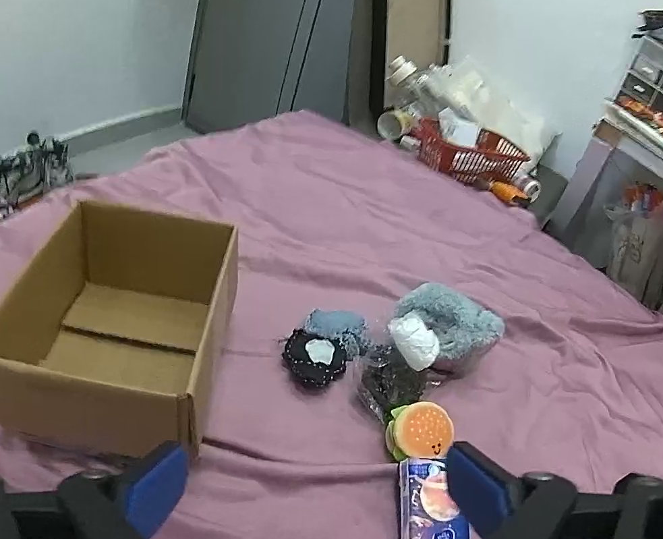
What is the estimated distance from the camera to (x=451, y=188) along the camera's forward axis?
80.9 cm

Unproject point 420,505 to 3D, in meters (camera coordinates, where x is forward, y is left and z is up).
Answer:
(0.323, -0.064, -0.165)

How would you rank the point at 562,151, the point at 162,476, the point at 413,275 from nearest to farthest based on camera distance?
1. the point at 162,476
2. the point at 413,275
3. the point at 562,151

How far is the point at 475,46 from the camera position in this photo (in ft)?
3.90

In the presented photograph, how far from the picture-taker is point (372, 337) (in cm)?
48.6

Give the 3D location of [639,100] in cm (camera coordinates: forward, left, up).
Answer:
(87.2, -64.2, 37.3)

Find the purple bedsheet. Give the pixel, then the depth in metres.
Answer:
(392, 217), 0.693 metres

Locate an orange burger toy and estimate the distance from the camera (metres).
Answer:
(422, 430), 0.375 metres

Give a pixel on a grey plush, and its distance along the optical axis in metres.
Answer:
[449, 325], 0.442 metres

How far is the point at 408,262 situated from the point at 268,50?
1221mm

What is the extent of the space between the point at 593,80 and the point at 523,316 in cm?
83.0

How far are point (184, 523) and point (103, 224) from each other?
27.3 centimetres

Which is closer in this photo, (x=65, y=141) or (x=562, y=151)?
(x=562, y=151)

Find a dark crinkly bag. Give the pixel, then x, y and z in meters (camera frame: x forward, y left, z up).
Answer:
(385, 382), at (0.405, -0.045, -0.092)

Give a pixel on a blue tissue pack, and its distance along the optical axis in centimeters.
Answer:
(432,511), 32.2 centimeters

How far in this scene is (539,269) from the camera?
68.1 cm

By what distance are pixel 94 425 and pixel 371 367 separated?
22.3 cm

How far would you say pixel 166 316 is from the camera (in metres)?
0.45

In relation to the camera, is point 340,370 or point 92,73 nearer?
point 340,370

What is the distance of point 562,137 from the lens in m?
1.15

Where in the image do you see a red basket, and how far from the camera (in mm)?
(473, 153), 851 mm

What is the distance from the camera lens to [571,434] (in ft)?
1.46

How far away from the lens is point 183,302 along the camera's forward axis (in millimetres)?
467
